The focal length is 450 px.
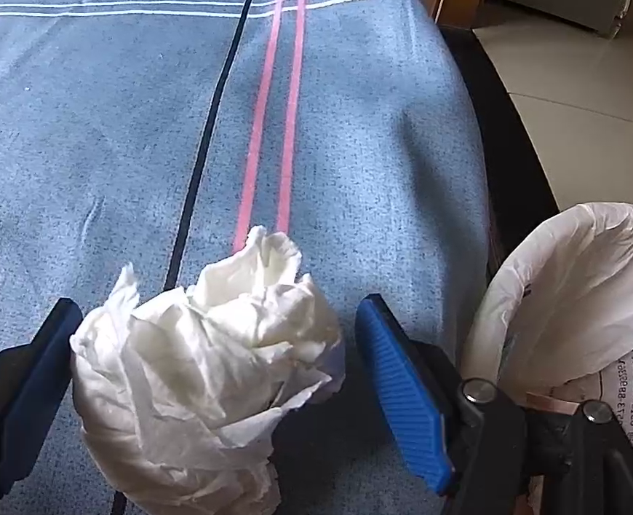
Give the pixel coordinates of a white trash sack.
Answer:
(621, 355)

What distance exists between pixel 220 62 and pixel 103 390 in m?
0.18

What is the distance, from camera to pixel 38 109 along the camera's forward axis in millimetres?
174

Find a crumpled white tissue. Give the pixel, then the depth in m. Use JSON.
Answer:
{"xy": [214, 378], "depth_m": 0.082}

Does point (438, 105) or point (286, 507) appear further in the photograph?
point (438, 105)

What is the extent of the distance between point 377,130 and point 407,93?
3.0cm

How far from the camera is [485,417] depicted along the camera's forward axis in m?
0.07

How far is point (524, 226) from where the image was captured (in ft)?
2.77

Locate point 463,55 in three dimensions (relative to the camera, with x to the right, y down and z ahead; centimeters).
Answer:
(44.3, -54.8, 114.5)

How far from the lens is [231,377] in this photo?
8.4cm

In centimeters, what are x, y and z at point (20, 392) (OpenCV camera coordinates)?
(-5.3, 2.8, 6.8)

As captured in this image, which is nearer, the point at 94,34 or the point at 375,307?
the point at 375,307

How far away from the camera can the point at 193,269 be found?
14.7 centimetres

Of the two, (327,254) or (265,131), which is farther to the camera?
(265,131)

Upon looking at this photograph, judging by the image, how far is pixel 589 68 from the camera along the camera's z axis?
4.292 feet

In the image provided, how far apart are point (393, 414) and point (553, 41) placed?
1.71m

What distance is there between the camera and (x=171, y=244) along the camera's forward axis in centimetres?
15.1

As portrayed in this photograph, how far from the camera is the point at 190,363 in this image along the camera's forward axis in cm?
8.4

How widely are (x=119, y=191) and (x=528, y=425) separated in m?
0.15
